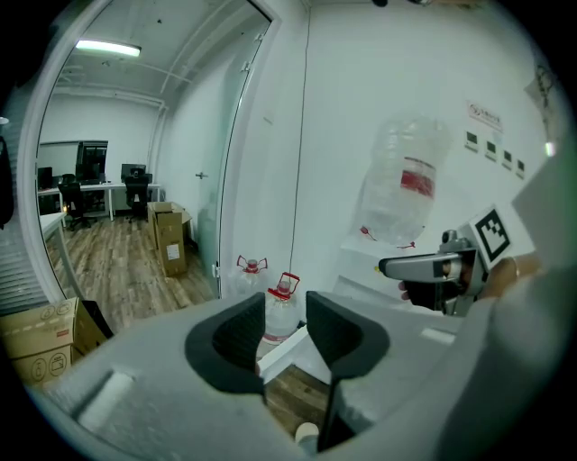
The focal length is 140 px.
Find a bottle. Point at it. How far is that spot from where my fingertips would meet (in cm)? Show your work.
Where the fingertips would meet: at (296, 289), depth ≈ 11.0 cm
Bottle: at (251, 281), depth ≈ 79.0 cm
Ahead = object depth − fingertip depth = 79.0 − 11.0 = 68.0 cm
Right of the fingertips ≈ -23.2 cm
Down from the fingertips ≈ 28.3 cm
Straight-line distance = √(ahead² + right² + down²) = √(68.0² + (-23.2)² + 28.3²) = 77.2 cm
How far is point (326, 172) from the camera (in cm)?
67.6
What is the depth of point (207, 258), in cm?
130.5
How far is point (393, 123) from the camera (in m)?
0.316
